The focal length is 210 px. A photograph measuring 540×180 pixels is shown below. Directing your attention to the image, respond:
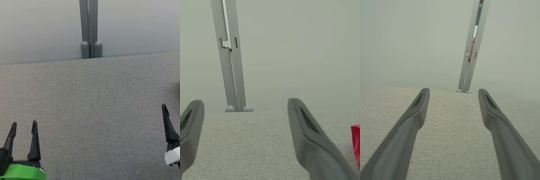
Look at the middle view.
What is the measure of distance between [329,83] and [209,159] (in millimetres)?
555

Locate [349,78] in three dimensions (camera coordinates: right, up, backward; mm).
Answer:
(269, 41, -774)

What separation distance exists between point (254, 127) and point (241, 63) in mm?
377

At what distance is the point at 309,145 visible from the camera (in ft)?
0.279

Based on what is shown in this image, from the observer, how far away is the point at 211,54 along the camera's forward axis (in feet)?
2.487

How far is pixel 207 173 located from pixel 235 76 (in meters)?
0.506

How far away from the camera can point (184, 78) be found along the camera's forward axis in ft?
2.602

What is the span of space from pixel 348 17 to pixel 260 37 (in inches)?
11.06

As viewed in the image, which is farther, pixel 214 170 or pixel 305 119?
pixel 214 170

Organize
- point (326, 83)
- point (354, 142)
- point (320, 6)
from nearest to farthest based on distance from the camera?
point (354, 142) → point (320, 6) → point (326, 83)

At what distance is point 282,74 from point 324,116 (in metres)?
0.328

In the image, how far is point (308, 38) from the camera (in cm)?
72.4

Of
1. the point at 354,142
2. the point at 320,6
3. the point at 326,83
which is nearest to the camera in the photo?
the point at 354,142

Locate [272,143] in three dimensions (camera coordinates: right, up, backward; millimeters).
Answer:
(4, -93, -378)

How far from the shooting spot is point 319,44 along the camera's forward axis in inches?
28.79

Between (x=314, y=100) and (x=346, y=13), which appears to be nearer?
(x=346, y=13)

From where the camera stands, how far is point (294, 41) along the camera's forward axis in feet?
2.392

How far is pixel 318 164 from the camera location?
3.10 inches

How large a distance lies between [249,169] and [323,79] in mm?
530

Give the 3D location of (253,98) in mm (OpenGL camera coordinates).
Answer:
(-64, -32, -812)

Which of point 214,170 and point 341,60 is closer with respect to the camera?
point 214,170

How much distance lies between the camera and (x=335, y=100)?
2.642 feet

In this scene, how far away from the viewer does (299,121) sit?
0.095m
